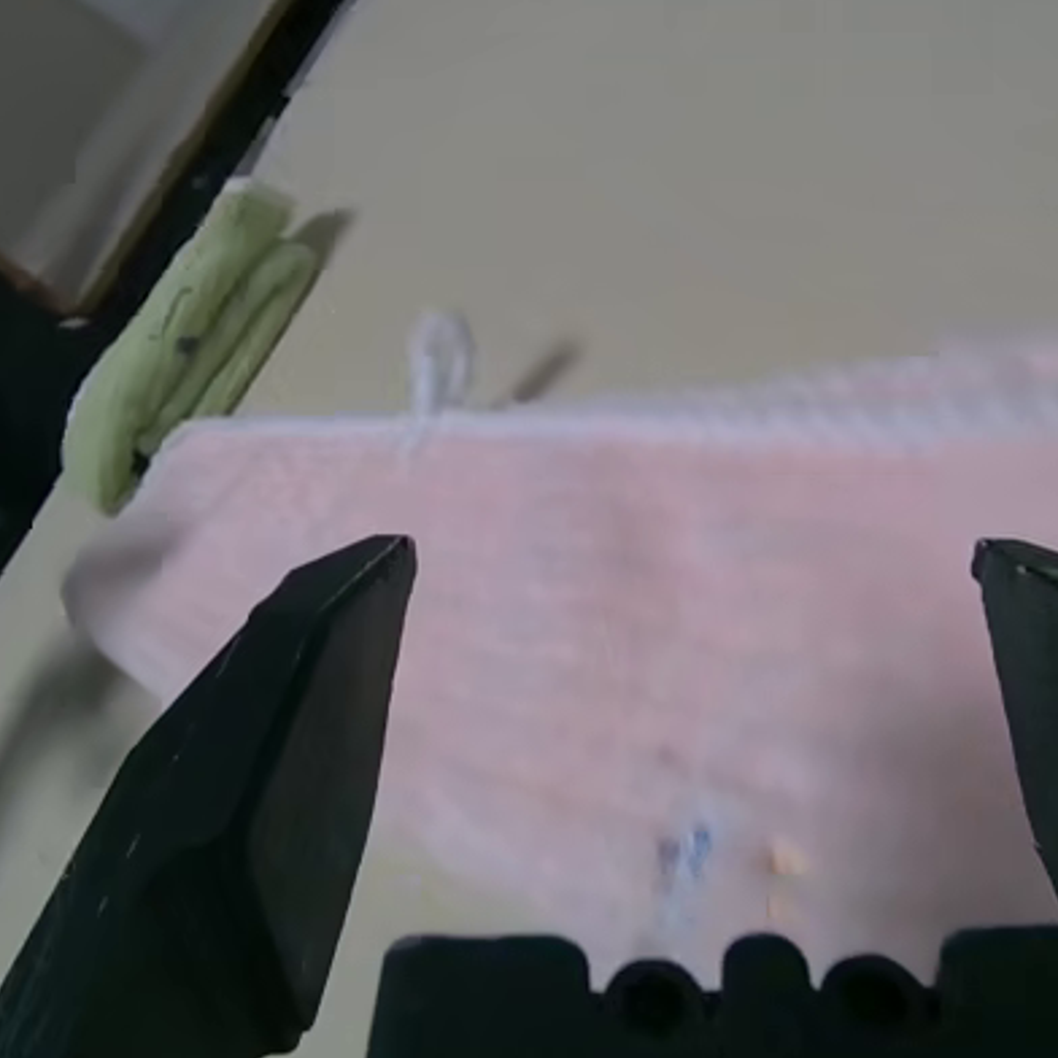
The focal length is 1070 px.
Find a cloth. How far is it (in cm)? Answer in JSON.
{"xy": [201, 338], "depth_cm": 61.3}
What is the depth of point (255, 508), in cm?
42.1
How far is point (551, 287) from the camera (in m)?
0.362
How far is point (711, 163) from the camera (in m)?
0.331
